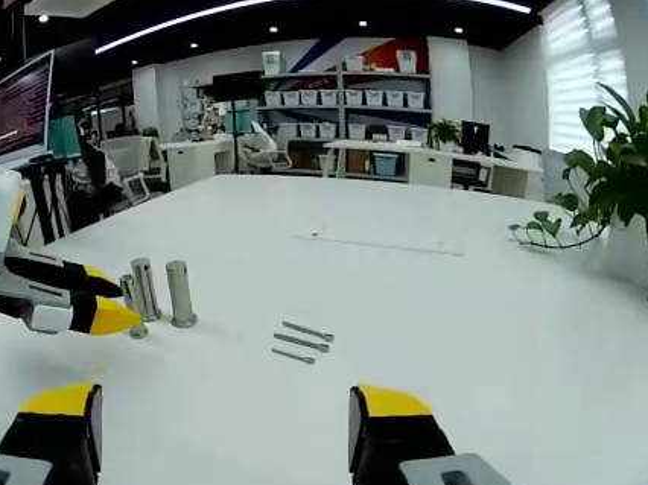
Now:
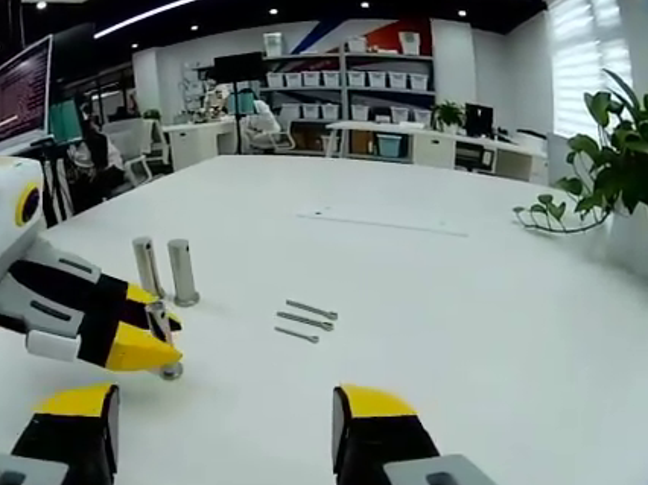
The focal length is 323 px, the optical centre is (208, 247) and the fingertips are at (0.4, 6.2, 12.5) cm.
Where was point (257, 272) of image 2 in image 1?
[254, 294]
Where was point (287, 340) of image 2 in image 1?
[283, 361]
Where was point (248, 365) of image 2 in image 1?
[244, 386]
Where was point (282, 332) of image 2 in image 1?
[278, 353]
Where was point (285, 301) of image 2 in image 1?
[281, 323]
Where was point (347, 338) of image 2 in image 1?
[343, 357]
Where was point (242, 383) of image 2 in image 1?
[238, 403]
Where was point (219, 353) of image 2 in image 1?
[216, 373]
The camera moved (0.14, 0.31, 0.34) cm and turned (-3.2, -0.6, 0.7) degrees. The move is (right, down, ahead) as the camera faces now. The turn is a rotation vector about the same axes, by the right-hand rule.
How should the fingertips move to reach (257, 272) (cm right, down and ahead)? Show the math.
Same point in image 1: (254, 294)
Lens distortion: small
Corrected for the turn = (254, 294) rotated by (3.2, 0.6, -0.7) degrees = (258, 275)
Disparity in y = 275 - 272 = 3 px, too small to triangulate
Estimated depth ≈ 36.3 cm
Right of the camera = (x - centre x) × depth / focal length = (257 - 208) × 36.3 / 323 = 5.5 cm
Down from the camera = (y - centre y) × depth / focal length = (272 - 247) × 36.3 / 323 = 2.8 cm
From the fingertips = (right, down, depth) - fingertips = (5.5, 2.8, 36.3) - (0.4, 6.2, 12.5) = (5.1, -3.4, 23.8) cm
Between the fingers? no
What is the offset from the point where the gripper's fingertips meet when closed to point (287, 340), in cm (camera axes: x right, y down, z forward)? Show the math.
Same point in image 1: (283, 361)
Lens distortion: small
Corrected for the turn = (283, 361) rotated by (3.2, 0.6, -0.7) degrees = (286, 340)
Disparity in x = 286 - 287 = -1 px, too small to triangulate
Estimated depth ≈ 25.3 cm
Right of the camera ≈ 6.5 cm
Down from the camera ≈ 7.7 cm
From the fingertips = (right, down, depth) - fingertips = (6.5, 7.7, 25.3) - (0.4, 6.2, 12.5) = (6.1, 1.5, 12.8) cm
Between the fingers? no
